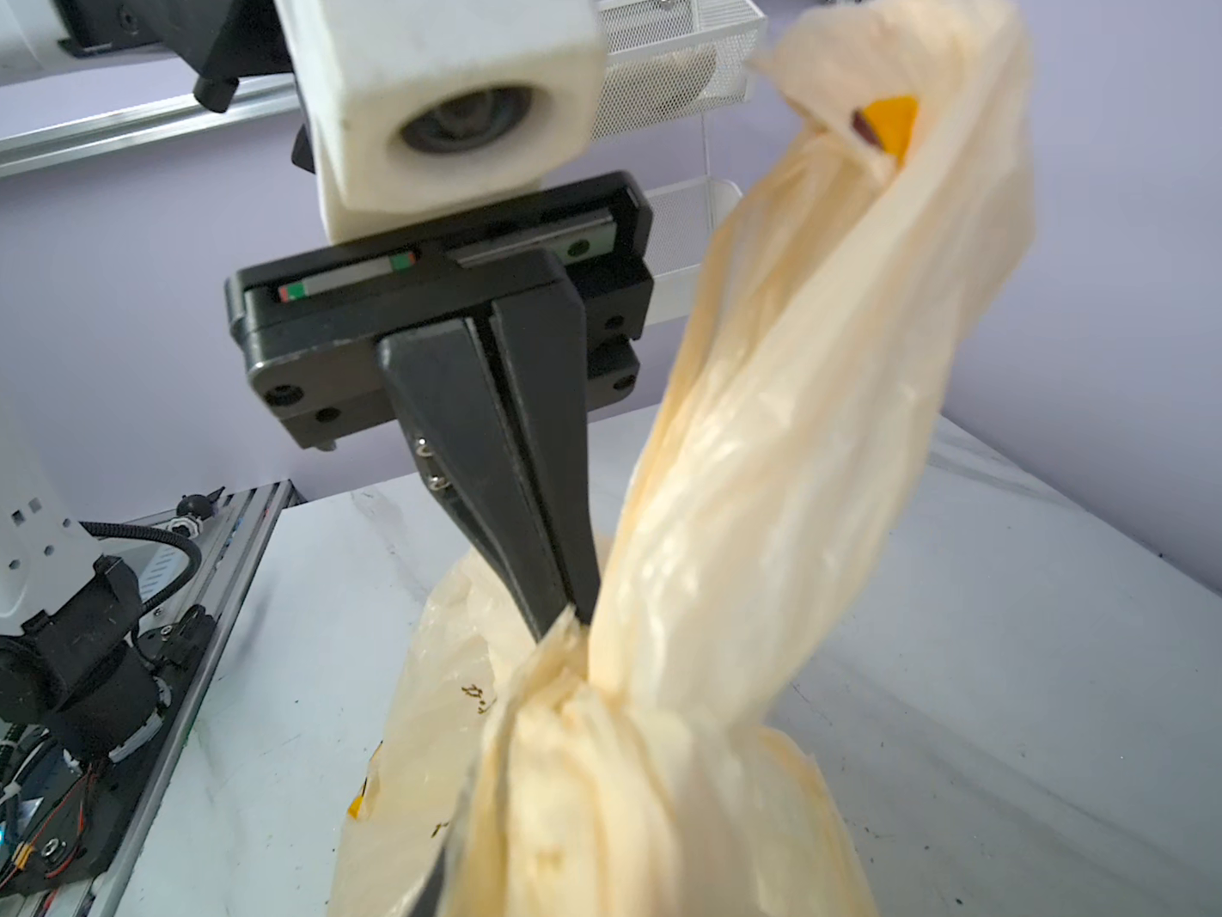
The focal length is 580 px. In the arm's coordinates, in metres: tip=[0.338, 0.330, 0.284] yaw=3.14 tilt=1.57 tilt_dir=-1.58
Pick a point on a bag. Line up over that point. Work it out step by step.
Bag: pixel (638, 808)
Spot straight below the gripper: below the image
Error right in the image ≈ 0.013 m
Error up in the image ≈ -0.021 m (measured in the arm's xy plane; from this camera angle, the point appears above the landing spot)
Image right, in the arm's axes = (cos(yaw), sin(yaw)) = (cos(3.14), sin(3.14)) = (-1.000, 0.002)
Image up, in the arm's axes = (-sin(yaw), cos(yaw)) = (-0.002, -1.000)
Move = error right * image right + error up * image up = 0.013 * (-1.000, 0.002) + (-0.021) * (-0.002, -1.000) = (-0.013, 0.021) m
New position = tip + move = (0.338, 0.330) + (-0.013, 0.021) = (0.325, 0.351) m
Distance to move = sqrt((-0.013)^2 + 0.021^2) = 0.025 m
Already lined up (within 0.02 m)? 0.025 >= 0.02, so no
